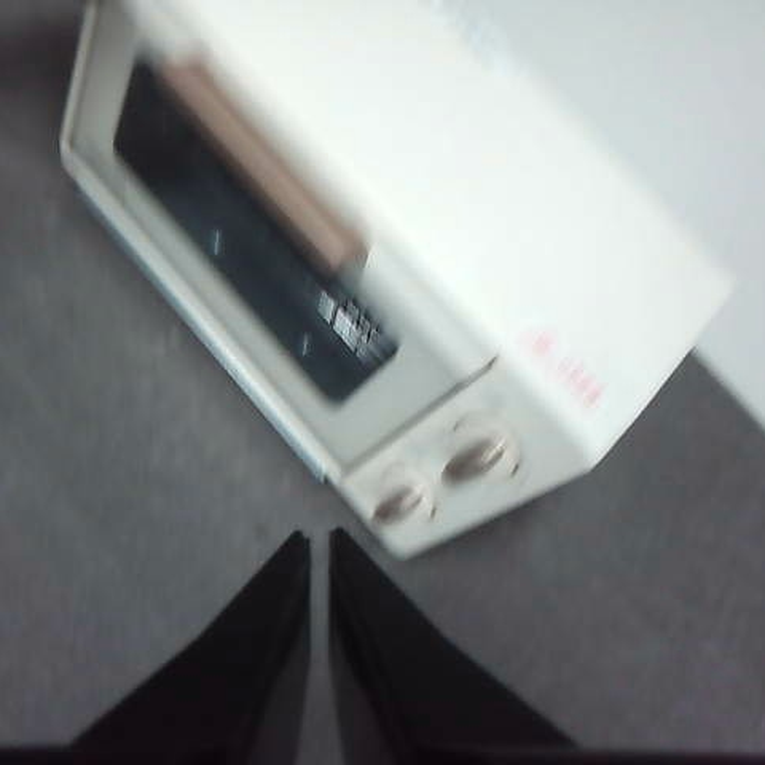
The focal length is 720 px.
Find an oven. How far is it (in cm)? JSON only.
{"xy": [431, 239], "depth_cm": 33.8}
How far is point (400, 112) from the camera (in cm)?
37.5
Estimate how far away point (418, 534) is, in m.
0.431
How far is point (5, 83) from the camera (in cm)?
53.2
